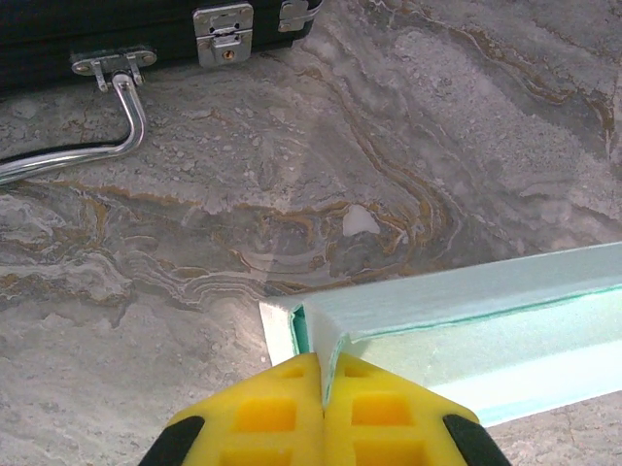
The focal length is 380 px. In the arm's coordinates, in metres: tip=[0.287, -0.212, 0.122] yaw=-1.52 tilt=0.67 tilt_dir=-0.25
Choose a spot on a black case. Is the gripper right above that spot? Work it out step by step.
Black case: pixel (44, 33)
Spot straight below the gripper: (274, 342)
Error right in the image ≈ -0.098 m
Error up in the image ≈ 0.121 m
Image right, in the arm's axes = (cos(yaw), sin(yaw)) = (cos(-1.52), sin(-1.52)) = (0.051, -0.999)
Image up, in the arm's axes = (-sin(yaw), cos(yaw)) = (0.999, 0.051)
Move = error right * image right + error up * image up = -0.098 * (0.051, -0.999) + 0.121 * (0.999, 0.051) = (0.116, 0.104) m
Goal = tip + move = (0.287, -0.212) + (0.116, 0.104) = (0.403, -0.108) m
Distance to move = sqrt(0.116^2 + 0.104^2) = 0.156 m
Lined up (within 0.02 m)? 0.156 >= 0.02, so no
